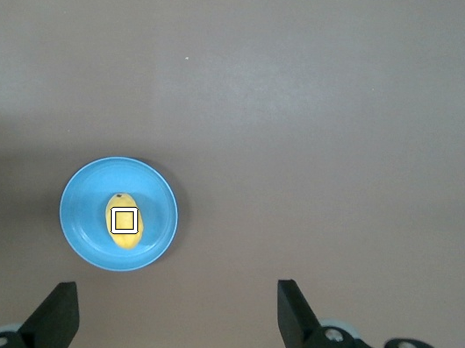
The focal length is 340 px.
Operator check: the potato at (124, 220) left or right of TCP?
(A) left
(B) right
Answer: A
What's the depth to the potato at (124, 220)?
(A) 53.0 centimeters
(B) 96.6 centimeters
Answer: A
